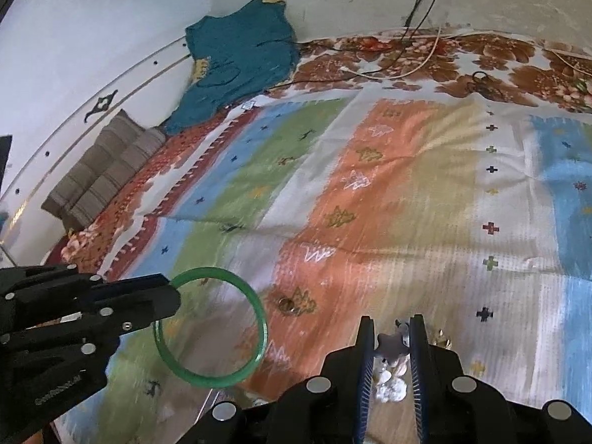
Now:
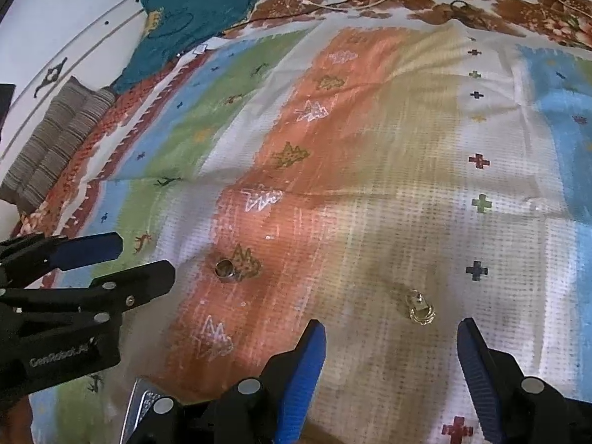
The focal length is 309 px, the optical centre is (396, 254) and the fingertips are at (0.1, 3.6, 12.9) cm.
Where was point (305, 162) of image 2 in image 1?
[352, 224]
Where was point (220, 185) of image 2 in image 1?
[281, 238]
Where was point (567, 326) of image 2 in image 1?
[555, 356]
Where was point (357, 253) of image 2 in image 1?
[394, 299]
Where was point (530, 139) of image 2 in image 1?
[533, 208]
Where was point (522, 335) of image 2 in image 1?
[517, 362]
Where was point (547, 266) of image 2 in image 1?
[539, 310]
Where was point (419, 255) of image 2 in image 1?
[441, 302]
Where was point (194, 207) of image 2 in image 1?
[257, 253]
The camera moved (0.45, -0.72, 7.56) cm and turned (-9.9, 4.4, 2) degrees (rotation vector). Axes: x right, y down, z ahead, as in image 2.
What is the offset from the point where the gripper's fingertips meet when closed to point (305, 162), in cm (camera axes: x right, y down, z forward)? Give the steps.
Same point in image 1: (352, 224)
Lens distortion: too large to triangulate
Depth ≈ 28.6 cm
Right of the camera ≈ -9.0 cm
Down from the camera ≈ -9.0 cm
Offset = (right, down, depth) − fingertips = (-9.0, -9.0, 28.6) − (0.1, 3.6, 12.9) = (-9.1, -12.6, 15.7) cm
Between the fingers? no
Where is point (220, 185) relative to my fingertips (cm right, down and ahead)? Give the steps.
Same point in image 1: (281, 238)
Lens distortion: too large to triangulate
Depth ≈ 26.2 cm
Right of the camera ≈ -17.3 cm
Down from the camera ≈ -6.7 cm
Offset = (right, down, depth) − fingertips = (-17.3, -6.7, 26.2) − (0.1, 3.6, 12.9) = (-17.4, -10.3, 13.3) cm
Between the fingers? no
